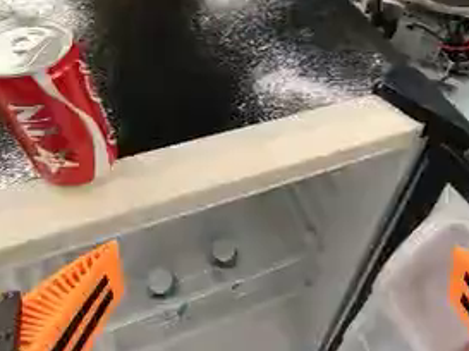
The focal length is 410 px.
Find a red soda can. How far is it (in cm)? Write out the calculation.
Position in the image: (47, 105)
Edge pixels: (7, 126), (88, 70)
Size in pixels = sqrt((88 - 7)^2 + (126 - 70)^2) = 98 px
Real size: about 6.2 cm
Depth = focal length * real size / size in pixels = 410 * 6.2 / 98 = 25.9 cm
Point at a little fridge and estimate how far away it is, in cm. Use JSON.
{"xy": [138, 171], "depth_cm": 31.7}
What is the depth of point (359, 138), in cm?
34.6
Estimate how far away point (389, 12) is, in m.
1.599
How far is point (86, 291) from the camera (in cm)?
14.6
